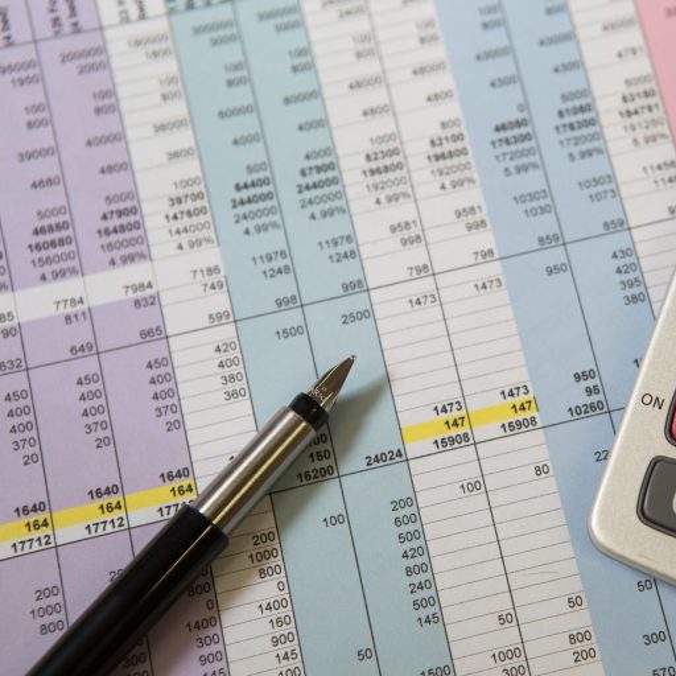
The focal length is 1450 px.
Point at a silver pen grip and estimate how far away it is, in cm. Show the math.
Position in the image: (254, 470)
Edge pixels: (209, 519), (303, 417)
Apparent span = sqrt((303 - 209)**2 + (519 - 417)**2) = 139 px
Physical span ~ 2.1 cm
Depth = focal length * physical span / apparent span = 1450 * 2.1 / 139 = 21.9 cm
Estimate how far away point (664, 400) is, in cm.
22.1
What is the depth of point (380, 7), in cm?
25.7
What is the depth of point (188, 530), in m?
0.22
